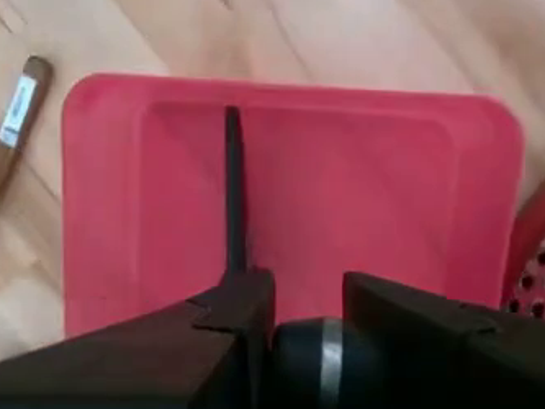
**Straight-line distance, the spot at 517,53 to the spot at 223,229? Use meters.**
0.17

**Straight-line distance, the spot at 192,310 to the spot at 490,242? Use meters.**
0.23

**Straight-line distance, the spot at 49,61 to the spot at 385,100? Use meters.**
0.18

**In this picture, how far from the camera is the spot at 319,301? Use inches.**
12

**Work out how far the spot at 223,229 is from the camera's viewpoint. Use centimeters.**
29

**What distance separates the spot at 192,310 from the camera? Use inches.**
3

